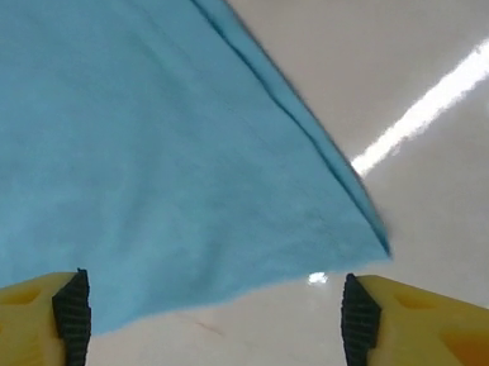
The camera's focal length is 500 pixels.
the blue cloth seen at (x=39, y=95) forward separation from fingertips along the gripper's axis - 116 mm
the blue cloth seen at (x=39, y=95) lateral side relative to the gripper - Left
